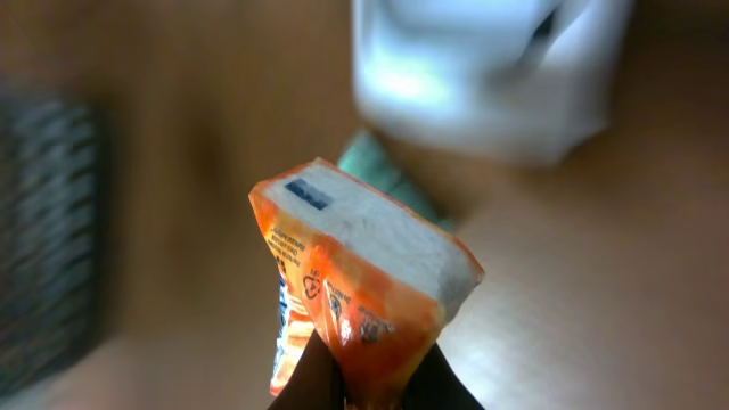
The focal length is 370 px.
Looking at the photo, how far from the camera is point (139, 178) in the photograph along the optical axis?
36.8 cm

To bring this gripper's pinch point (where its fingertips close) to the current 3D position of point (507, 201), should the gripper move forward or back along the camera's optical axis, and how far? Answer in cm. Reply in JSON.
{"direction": "forward", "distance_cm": 9.6}

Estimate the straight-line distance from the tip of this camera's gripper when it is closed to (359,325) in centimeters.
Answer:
3.0

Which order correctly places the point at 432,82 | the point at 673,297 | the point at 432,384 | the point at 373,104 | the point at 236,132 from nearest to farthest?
the point at 432,384 → the point at 673,297 → the point at 432,82 → the point at 373,104 → the point at 236,132

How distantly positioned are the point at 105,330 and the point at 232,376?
216 mm

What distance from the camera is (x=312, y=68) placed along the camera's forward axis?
252 mm

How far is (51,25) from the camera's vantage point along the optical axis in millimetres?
463

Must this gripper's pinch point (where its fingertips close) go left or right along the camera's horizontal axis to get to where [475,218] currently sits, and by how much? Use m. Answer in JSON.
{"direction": "right", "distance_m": 0.062}

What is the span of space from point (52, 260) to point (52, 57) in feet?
0.853

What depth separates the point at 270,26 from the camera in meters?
0.270

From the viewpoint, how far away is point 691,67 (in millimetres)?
151

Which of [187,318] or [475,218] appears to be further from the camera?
[187,318]

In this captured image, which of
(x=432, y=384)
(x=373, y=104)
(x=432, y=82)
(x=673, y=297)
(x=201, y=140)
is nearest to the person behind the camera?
(x=432, y=384)

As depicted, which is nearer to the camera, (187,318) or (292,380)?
(292,380)

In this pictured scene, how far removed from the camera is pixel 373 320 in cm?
6.5

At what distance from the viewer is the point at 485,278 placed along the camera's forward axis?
0.649 ft

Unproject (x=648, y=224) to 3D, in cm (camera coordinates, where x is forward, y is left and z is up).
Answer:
(16.1, -12.6, -0.9)

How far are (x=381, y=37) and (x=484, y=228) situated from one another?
0.129 m

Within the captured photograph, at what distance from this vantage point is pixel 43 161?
38.6 centimetres

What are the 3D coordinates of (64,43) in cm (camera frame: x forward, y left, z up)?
(44.6, 36.2, 19.5)

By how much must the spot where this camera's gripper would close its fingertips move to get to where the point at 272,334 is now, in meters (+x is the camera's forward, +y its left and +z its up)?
(0.186, 0.067, -0.065)

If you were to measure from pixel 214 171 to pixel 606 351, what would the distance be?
11.42 inches

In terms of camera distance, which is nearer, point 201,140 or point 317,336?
point 317,336

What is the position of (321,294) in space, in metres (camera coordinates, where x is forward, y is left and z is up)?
(0.074, 0.008, -0.018)

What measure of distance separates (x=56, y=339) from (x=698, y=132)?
61.1 centimetres

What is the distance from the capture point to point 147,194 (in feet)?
1.188

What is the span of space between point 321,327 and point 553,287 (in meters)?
0.149
